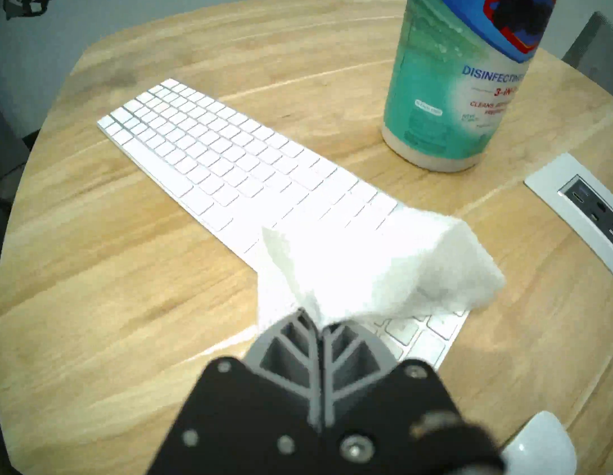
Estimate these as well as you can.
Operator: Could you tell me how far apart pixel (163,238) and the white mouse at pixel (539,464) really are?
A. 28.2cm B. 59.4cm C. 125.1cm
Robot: A
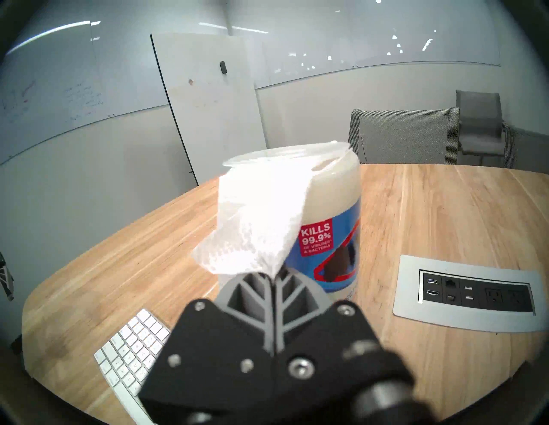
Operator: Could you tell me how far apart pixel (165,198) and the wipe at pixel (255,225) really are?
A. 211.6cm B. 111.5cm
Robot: A
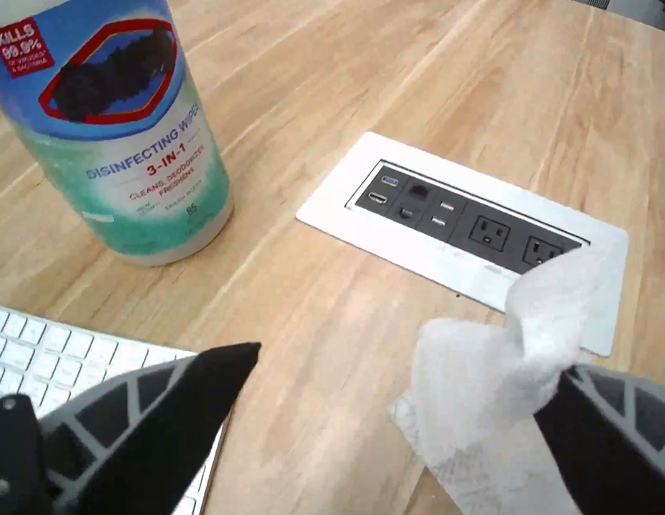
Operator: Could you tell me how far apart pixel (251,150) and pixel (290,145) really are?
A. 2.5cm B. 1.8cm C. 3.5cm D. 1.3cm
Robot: C
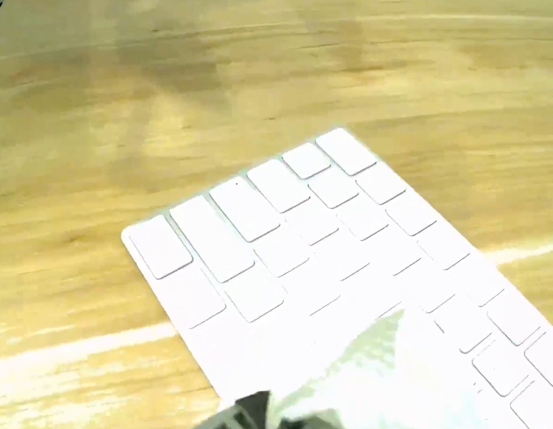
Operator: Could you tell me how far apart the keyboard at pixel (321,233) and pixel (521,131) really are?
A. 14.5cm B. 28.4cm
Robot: A
